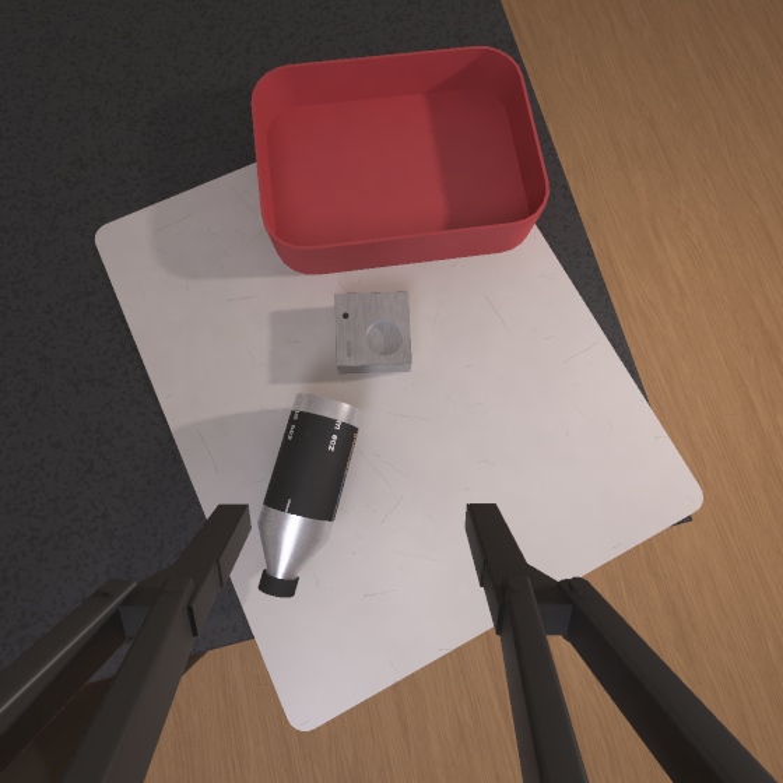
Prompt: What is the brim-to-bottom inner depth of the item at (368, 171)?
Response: around 1.8 inches

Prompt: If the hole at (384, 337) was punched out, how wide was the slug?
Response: around 1.4 inches

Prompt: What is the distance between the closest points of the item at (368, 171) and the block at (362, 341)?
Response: around 1.4 inches

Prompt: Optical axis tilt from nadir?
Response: around 12°

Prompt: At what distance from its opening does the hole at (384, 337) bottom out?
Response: around 0.3 inches

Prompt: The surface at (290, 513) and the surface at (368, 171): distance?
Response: around 14.1 inches

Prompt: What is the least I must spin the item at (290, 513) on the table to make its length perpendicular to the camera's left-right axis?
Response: around 10°

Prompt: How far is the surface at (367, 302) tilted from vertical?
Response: around 90°

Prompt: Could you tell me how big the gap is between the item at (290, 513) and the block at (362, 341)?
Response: around 1.4 inches

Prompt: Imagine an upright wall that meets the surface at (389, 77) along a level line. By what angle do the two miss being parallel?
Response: around 0°

